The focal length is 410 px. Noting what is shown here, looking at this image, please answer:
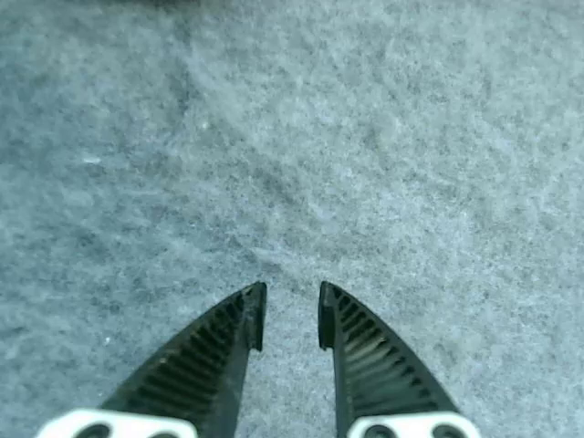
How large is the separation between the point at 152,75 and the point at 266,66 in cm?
4.0

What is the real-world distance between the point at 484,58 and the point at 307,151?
0.318 ft

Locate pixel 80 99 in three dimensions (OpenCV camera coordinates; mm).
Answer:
(-71, -38, 132)

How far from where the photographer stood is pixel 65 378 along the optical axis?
119mm

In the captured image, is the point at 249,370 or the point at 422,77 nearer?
the point at 249,370

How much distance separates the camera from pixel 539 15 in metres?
0.20

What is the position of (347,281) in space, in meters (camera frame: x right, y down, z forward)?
(0.016, 0.022, 0.148)

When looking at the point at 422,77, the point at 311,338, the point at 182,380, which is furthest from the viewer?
the point at 422,77

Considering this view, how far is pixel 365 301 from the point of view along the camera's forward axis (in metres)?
0.15

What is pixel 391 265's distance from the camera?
154 millimetres

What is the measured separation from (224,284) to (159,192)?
0.04 m

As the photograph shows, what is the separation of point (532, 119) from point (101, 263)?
0.607ft

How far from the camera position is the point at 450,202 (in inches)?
6.54

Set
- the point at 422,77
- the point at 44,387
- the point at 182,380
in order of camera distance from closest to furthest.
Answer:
1. the point at 182,380
2. the point at 44,387
3. the point at 422,77

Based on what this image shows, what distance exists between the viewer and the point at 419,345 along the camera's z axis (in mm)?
153

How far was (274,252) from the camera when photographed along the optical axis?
0.466ft

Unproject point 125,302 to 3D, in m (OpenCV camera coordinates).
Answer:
(-0.054, 0.025, 0.127)

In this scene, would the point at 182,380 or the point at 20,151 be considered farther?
the point at 20,151

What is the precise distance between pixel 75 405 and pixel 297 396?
6.7 cm

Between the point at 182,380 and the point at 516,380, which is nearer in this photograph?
the point at 182,380

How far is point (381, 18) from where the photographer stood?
0.17 meters

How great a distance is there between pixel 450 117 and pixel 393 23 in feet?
0.15

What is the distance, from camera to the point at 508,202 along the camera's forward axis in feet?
0.57
